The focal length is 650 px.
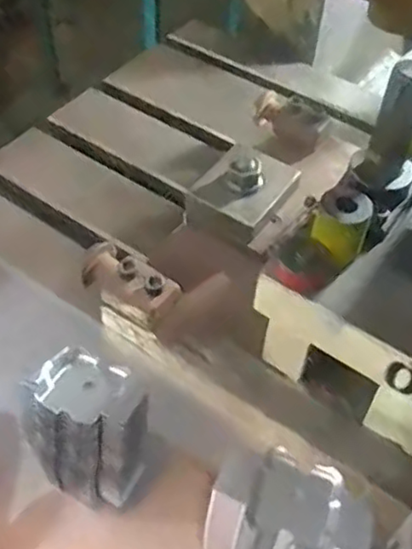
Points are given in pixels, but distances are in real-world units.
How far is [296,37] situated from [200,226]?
15.27 inches

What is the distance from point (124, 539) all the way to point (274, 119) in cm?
47.5

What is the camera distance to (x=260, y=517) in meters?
0.44

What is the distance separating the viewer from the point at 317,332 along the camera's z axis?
1.703 ft

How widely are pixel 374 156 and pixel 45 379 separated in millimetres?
309

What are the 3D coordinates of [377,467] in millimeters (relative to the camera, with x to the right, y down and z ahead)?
(139, 153, 555)

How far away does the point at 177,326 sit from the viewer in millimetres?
614

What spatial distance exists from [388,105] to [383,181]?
0.07 metres

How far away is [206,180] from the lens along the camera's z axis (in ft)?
2.19

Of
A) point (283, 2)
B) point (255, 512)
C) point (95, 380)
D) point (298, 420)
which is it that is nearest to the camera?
point (255, 512)

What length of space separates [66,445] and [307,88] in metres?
0.63

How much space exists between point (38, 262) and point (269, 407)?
0.30 m

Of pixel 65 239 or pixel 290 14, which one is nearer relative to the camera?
pixel 65 239

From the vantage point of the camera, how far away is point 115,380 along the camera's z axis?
1.614ft

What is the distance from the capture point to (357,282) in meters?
0.51

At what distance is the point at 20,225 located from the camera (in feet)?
2.30

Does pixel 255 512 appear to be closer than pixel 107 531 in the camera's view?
Yes

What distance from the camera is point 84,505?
52.8 cm

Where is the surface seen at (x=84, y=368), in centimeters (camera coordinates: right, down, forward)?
(-8.9, 6.8, 49.5)

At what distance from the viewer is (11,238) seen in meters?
0.70

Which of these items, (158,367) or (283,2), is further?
(283,2)

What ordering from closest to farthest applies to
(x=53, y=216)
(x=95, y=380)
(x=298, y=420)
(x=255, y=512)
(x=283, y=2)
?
1. (x=255, y=512)
2. (x=95, y=380)
3. (x=298, y=420)
4. (x=53, y=216)
5. (x=283, y=2)

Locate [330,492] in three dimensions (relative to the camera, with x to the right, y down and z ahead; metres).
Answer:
(0.083, 0.142, 0.457)
